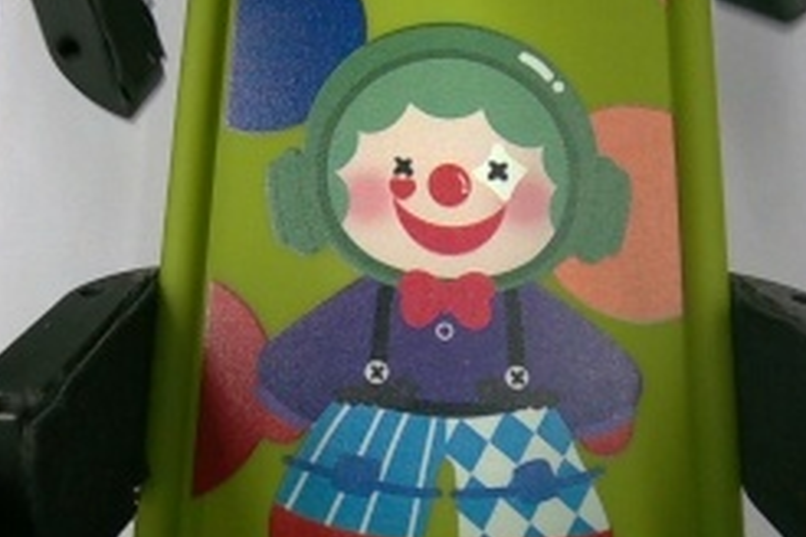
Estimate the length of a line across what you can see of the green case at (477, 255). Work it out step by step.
True size ≈ 6.5 cm
Opposite edges: (165, 255), (722, 255)
Apparent size = 722 − 165 = 557 px
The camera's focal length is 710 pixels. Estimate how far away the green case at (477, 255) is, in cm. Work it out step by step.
Distance = focal length × true size ÷ apparent size = 710 × 6.5 ÷ 557 = 8.3 cm
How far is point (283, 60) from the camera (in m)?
0.089
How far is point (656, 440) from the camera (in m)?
0.080
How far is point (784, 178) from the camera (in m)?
0.188
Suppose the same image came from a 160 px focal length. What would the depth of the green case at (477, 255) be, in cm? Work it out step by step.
Distance = focal length × true size ÷ apparent size = 160 × 6.5 ÷ 557 = 1.9 cm
